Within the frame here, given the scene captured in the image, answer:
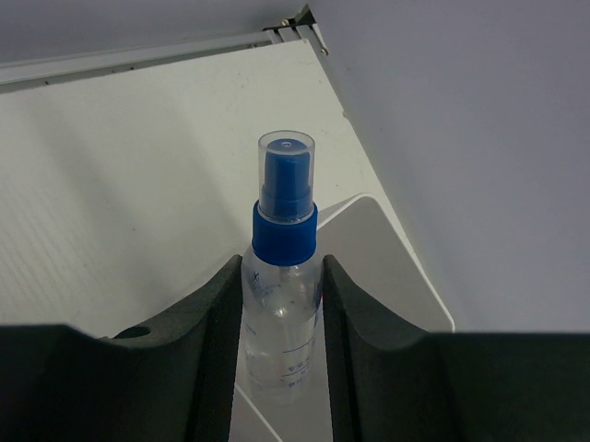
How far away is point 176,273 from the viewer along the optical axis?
0.25 m

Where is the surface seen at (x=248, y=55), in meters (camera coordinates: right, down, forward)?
(-0.049, -0.156, 0.332)

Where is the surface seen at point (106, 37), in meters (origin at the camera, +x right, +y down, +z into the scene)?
(-0.143, -0.137, 0.262)

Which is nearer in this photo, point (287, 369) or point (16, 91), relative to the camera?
point (287, 369)

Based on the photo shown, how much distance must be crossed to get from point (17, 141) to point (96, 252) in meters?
0.08

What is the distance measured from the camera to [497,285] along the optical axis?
405 millimetres

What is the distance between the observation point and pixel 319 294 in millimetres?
132

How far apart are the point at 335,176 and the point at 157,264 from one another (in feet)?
0.64

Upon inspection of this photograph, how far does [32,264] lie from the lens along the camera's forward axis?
0.20 metres

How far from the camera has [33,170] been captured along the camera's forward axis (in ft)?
0.69

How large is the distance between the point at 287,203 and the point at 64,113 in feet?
0.65

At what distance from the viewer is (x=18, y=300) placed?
0.629 ft

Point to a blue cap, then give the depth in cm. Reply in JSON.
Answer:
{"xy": [284, 231], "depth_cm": 11.3}

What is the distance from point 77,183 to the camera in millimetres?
222

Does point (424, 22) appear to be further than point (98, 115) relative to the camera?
Yes

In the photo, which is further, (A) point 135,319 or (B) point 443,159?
(B) point 443,159

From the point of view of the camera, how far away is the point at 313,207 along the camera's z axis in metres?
0.12

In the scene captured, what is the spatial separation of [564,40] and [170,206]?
1.074 ft
